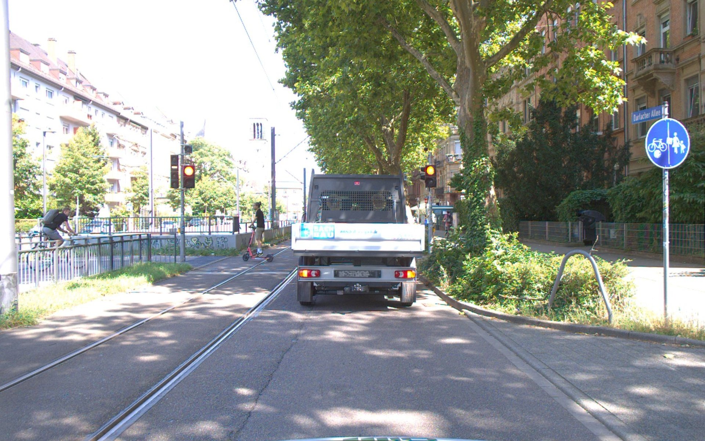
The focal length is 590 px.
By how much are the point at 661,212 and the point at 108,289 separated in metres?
15.3

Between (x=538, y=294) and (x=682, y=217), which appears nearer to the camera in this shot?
(x=538, y=294)

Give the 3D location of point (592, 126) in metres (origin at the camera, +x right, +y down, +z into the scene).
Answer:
(12.17, -4.49, 30.75)

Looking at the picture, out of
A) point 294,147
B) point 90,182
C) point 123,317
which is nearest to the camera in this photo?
point 123,317

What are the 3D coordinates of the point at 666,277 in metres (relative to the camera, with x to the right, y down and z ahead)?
(6.71, 1.26, 12.89)

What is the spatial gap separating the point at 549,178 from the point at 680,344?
22.2 metres

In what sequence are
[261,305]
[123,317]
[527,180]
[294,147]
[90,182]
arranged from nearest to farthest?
1. [123,317]
2. [261,305]
3. [527,180]
4. [294,147]
5. [90,182]

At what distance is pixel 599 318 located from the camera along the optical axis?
26.4 feet

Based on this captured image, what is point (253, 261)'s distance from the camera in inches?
810

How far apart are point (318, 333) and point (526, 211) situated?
990 inches

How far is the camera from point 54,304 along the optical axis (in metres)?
9.55

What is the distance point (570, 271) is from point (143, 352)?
6065 millimetres

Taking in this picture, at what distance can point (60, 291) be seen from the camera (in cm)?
1112

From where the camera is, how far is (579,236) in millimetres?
25214

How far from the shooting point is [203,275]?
15.8 metres

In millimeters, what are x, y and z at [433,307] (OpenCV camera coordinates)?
(1291, 1477, 10131)

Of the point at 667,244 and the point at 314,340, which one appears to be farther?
the point at 667,244

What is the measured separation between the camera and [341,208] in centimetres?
1162

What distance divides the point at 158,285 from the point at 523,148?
71.6 feet

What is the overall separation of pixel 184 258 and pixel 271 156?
1929 centimetres

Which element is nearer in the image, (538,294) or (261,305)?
(538,294)

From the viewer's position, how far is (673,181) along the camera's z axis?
1698 centimetres

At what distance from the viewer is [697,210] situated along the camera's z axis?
16636 mm
